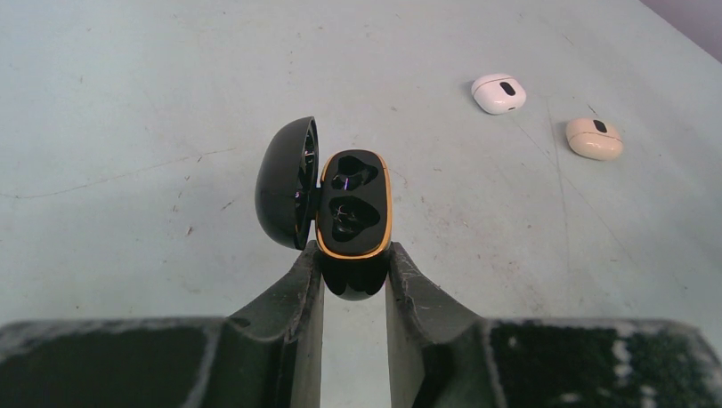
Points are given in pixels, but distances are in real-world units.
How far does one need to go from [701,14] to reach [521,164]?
1.736ft

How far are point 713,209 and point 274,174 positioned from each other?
46.1 cm

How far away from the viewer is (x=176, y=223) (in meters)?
0.260

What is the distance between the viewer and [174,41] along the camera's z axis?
35.9 centimetres

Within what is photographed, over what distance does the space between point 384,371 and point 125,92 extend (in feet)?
0.970

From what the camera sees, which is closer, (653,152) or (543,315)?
(543,315)

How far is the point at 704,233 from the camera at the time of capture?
0.353 metres

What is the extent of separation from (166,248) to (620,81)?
54.3 centimetres

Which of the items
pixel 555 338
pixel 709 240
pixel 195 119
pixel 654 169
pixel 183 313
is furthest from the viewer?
pixel 654 169

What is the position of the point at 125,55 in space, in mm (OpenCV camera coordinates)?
(-207, -131, 337)

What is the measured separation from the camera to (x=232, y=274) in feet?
0.814

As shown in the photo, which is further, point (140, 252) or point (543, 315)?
point (543, 315)

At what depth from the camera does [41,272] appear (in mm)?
227

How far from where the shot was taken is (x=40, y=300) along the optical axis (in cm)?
21.9

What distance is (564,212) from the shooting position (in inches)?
13.12

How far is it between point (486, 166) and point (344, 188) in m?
0.252

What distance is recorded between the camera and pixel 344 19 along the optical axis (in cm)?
43.3

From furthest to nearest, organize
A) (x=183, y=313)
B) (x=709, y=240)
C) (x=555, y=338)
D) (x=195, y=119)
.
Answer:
(x=709, y=240) > (x=195, y=119) > (x=183, y=313) > (x=555, y=338)

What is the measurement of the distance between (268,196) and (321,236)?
0.019 meters

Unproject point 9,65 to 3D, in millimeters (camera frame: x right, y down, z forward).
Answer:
(-280, -111, 307)

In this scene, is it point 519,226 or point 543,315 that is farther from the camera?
point 519,226

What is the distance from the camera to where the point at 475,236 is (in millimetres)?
301

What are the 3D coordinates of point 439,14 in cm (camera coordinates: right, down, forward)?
(9.9, -23.9, 47.9)
